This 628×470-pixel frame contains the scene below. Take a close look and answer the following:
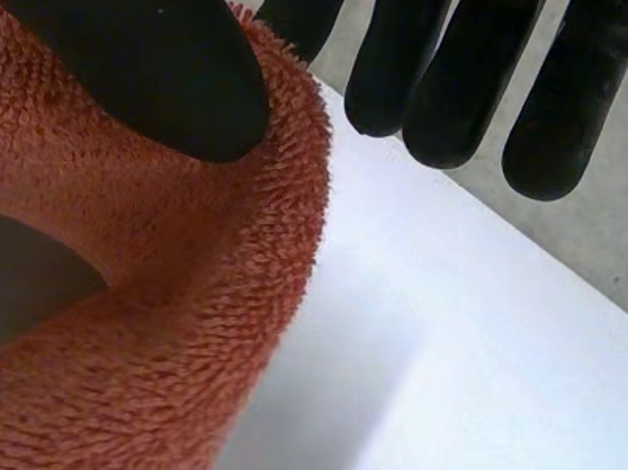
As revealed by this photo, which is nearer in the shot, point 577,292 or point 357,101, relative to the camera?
point 357,101

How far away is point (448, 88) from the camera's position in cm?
12.3

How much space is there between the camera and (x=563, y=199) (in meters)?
0.548

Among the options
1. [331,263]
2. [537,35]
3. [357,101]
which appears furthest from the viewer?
[537,35]

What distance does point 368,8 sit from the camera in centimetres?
57.3

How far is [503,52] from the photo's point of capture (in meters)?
0.123

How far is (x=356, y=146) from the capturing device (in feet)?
1.668

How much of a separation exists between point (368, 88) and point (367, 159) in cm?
36.9

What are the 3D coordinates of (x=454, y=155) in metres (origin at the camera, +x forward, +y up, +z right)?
(0.127, 0.017, 0.029)

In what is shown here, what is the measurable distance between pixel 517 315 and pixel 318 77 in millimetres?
316

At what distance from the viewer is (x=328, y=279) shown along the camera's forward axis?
0.341 meters

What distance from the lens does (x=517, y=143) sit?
0.116 metres

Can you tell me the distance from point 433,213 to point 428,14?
1.188ft

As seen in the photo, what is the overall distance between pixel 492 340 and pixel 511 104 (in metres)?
0.253

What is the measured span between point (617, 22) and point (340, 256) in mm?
266

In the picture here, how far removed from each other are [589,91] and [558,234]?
0.480 m

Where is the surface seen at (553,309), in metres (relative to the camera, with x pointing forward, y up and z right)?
(0.466, -0.057, 0.183)

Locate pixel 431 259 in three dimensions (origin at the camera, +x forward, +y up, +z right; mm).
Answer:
(422, -16, 81)

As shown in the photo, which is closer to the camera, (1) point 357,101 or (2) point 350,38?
(1) point 357,101

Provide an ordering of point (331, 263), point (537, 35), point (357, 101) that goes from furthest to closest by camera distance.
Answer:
point (537, 35), point (331, 263), point (357, 101)

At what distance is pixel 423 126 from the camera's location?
12.6 cm

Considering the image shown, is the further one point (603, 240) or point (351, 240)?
point (603, 240)

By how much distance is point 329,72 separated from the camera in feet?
1.989
